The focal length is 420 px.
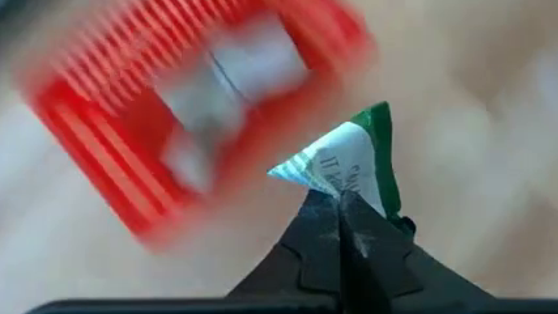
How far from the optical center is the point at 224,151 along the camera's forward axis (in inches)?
10.33

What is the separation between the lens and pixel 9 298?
270mm

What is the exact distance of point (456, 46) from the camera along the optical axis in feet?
0.837

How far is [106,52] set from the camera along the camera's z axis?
0.231 metres

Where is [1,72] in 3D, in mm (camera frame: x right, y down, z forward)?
(-189, -58, 295)

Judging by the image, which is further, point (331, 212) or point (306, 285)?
point (331, 212)

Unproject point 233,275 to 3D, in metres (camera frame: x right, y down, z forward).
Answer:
(-0.026, 0.069, 0.253)

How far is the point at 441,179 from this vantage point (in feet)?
0.800

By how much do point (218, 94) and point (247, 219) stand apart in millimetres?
78

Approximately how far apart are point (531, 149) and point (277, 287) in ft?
0.762

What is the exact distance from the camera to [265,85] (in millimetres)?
262

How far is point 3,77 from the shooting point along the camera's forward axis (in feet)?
0.967

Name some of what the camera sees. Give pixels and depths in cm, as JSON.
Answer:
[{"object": "bin", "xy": [196, 89], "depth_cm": 26.7}]

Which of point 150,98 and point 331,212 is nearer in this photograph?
point 331,212

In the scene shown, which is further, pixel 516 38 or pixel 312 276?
pixel 516 38

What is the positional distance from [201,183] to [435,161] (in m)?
0.141

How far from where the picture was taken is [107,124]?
24.3 cm

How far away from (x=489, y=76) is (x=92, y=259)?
26.7 cm
